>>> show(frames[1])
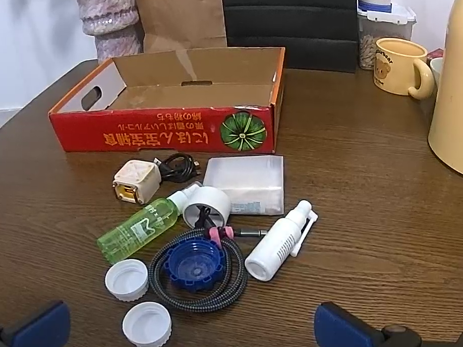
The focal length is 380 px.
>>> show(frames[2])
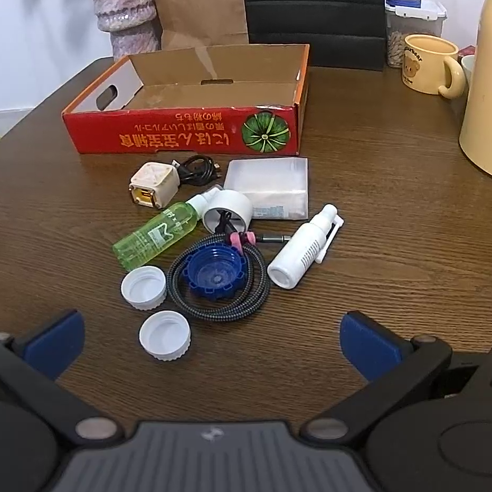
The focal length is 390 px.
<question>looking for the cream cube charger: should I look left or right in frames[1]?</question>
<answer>left</answer>
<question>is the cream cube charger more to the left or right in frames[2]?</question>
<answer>left</answer>
